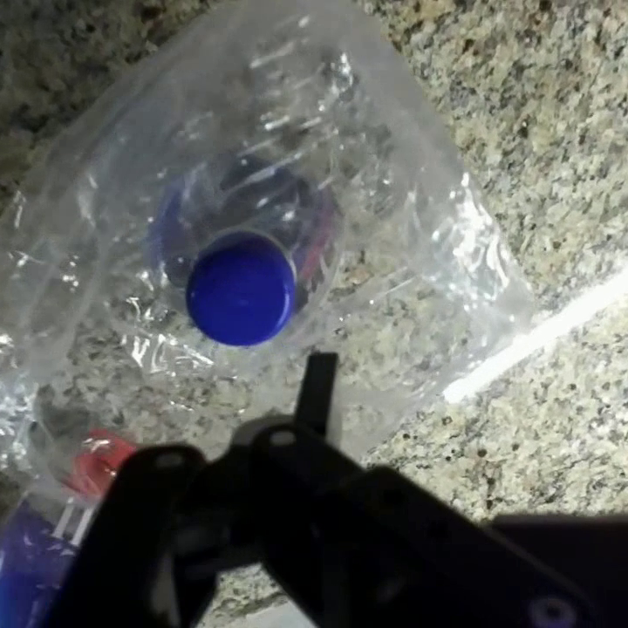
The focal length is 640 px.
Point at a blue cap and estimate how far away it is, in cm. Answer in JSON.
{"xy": [241, 280], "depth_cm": 18.0}
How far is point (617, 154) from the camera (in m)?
0.371
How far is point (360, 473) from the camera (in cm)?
9.9
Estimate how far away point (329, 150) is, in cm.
34.1
